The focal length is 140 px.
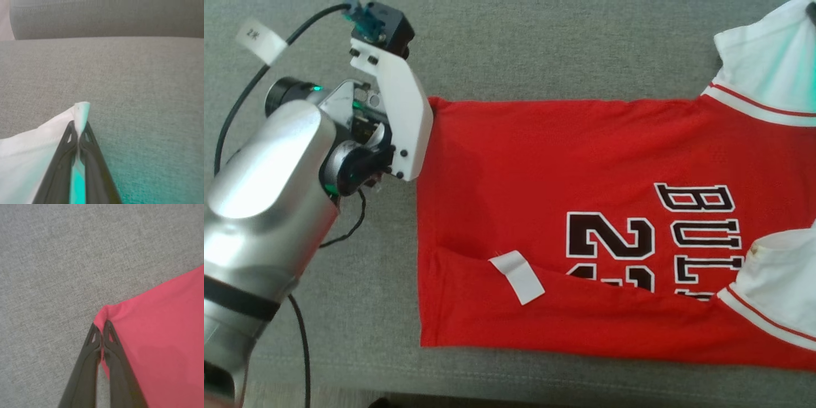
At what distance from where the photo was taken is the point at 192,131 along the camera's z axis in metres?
0.12

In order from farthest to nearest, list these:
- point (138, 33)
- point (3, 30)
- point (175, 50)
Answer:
point (3, 30) → point (138, 33) → point (175, 50)

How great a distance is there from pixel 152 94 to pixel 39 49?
0.522 feet

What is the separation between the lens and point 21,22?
1.139ft

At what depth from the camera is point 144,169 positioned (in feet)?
0.34

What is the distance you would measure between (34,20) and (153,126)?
0.38 metres

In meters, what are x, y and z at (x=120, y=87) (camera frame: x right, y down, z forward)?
(0.018, -0.014, 0.142)

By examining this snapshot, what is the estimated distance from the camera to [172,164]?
104 millimetres

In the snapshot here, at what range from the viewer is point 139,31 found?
1.067ft

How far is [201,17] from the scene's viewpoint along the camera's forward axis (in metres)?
0.30

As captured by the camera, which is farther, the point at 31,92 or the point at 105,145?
the point at 31,92

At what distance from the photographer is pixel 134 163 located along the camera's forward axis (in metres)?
0.10

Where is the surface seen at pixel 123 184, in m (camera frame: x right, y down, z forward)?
(0.015, 0.058, 0.097)

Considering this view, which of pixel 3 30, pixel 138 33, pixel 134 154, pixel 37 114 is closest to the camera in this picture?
pixel 134 154

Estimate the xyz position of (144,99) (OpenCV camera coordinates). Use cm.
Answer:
(3.7, -0.2, 13.3)

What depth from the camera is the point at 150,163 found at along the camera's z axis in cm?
10.4

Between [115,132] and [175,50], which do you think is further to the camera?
[175,50]

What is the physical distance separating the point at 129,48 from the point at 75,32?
21.3 cm

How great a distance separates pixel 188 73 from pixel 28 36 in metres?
0.38

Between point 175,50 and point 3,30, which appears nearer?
point 175,50

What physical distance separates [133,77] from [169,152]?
0.246 feet

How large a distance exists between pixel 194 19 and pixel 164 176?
1.051ft

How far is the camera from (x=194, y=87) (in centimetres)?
13.9
